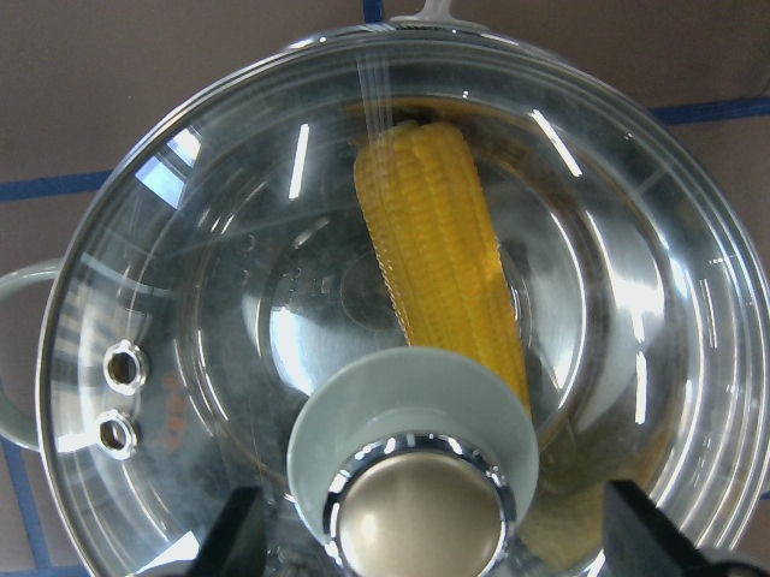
<question>Sideways adjustment for the corn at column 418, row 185?</question>
<answer>Left 0.1 cm</answer>
<question>Operator check: the lid left or right of TCP?
1. left
2. right</question>
<answer>1. left</answer>
<question>I need the approach-axis distance from the fingertips to the lid.
1. 9.6 cm
2. 4.6 cm
3. 2.2 cm</question>
<answer>1. 9.6 cm</answer>
<question>Need depth of the corn from the camera.
1. 44.1 cm
2. 20.6 cm
3. 202.1 cm
4. 94.4 cm</question>
<answer>2. 20.6 cm</answer>
